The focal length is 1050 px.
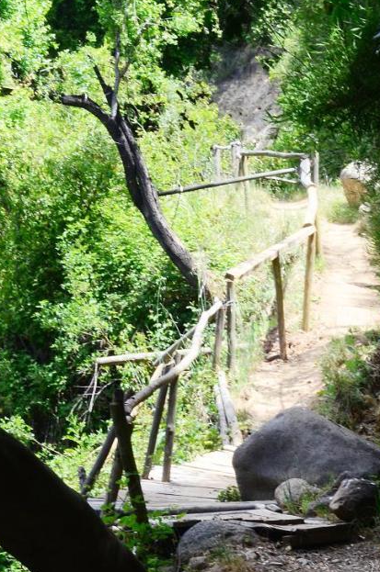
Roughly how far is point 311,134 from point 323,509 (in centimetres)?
423

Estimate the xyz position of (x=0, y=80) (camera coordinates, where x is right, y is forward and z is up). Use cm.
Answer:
(-368, 2113, 401)

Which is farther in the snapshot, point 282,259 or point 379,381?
point 282,259

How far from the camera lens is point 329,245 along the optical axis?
18.6m

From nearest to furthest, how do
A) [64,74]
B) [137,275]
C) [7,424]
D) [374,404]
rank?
1. [374,404]
2. [7,424]
3. [137,275]
4. [64,74]

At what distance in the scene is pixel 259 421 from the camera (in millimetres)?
12408

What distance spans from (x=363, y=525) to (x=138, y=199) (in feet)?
30.3

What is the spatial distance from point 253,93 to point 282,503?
22590 mm

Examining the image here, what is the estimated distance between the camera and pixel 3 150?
65.0 ft

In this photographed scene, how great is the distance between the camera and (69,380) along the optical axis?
1753 centimetres

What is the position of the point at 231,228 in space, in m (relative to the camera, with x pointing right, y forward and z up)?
(0.67, 16.95, 0.93)

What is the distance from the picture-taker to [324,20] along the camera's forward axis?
420 cm

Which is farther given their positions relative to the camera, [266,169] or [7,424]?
[266,169]

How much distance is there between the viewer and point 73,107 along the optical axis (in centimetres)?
1985

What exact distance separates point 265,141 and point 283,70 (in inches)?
873

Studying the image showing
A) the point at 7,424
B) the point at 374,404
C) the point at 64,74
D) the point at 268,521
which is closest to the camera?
the point at 268,521

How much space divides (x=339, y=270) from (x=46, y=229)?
17.5ft

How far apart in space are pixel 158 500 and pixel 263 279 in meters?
6.92

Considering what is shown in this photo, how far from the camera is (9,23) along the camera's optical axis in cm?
2231

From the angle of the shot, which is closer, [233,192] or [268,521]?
[268,521]

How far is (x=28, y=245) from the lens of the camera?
1888 centimetres

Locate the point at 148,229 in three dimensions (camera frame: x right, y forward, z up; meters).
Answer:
(-0.68, 17.48, 0.92)

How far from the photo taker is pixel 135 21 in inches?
644
